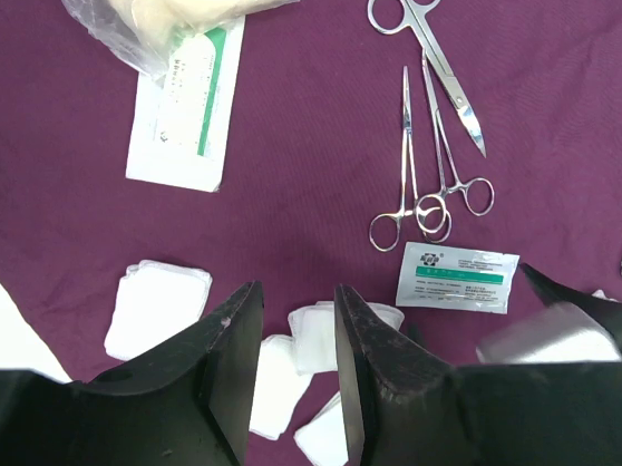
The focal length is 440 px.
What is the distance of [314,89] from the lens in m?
0.29

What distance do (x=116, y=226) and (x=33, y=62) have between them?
107 millimetres

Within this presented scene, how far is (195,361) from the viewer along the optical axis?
0.263 ft

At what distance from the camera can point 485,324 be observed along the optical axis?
34.5 cm

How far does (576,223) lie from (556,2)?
16.1 centimetres

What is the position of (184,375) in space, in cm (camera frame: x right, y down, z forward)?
(-2.1, 2.3, 7.1)

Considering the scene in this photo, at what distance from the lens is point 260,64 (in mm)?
280

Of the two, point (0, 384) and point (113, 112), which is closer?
point (0, 384)

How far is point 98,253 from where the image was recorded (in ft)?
0.94

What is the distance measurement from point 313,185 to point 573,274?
0.739 feet

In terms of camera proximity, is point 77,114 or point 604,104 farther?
point 604,104

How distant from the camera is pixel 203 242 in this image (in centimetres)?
29.7

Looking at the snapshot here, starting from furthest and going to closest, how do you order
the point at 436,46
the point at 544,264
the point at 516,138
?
1. the point at 544,264
2. the point at 516,138
3. the point at 436,46

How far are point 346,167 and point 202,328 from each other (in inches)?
8.58

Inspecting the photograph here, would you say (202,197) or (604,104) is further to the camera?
(604,104)

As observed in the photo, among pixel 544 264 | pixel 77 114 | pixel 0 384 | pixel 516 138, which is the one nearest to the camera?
pixel 0 384

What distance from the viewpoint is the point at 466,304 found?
33.7 centimetres

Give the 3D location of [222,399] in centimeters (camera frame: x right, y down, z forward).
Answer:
(-1.6, 3.0, 7.9)

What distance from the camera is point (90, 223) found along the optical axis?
282mm

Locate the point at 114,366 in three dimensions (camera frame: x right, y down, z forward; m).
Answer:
(-0.138, 0.094, 0.303)

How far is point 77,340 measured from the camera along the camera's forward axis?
11.68 inches

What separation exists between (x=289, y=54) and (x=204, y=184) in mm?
100

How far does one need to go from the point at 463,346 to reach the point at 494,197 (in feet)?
0.40
